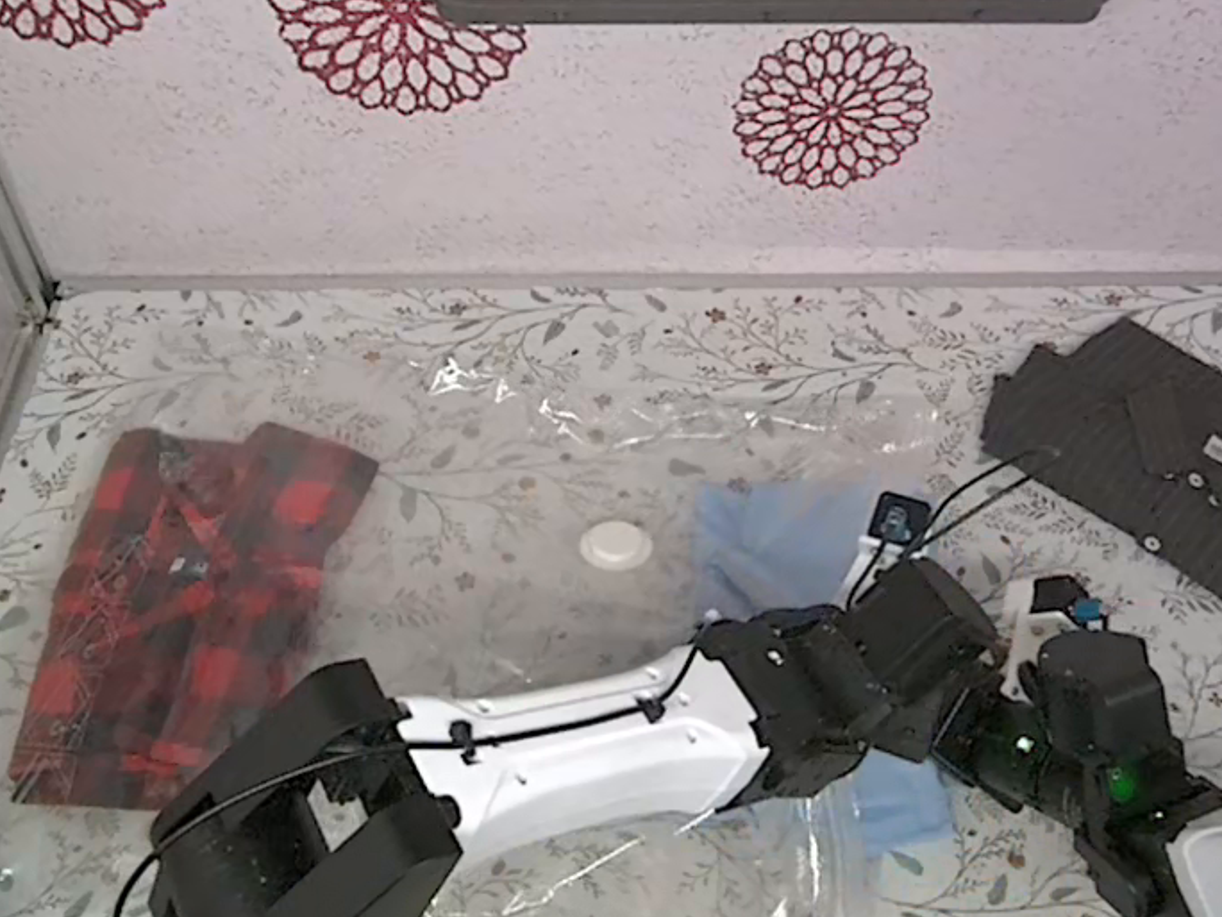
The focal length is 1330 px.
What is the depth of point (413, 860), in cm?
46.4
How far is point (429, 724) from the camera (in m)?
0.513
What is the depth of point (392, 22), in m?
1.073
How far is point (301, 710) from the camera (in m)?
0.507
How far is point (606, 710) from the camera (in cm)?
56.7
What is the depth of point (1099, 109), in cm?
114.9
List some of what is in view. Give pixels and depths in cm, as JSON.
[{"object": "dark grey striped folded shirt", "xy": [1167, 447], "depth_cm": 109.5}]
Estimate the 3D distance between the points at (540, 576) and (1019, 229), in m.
0.576
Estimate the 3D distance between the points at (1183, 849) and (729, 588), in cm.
39.4
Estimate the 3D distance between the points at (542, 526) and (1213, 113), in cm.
67.5
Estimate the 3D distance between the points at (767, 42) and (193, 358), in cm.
57.0
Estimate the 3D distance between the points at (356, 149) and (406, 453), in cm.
27.3
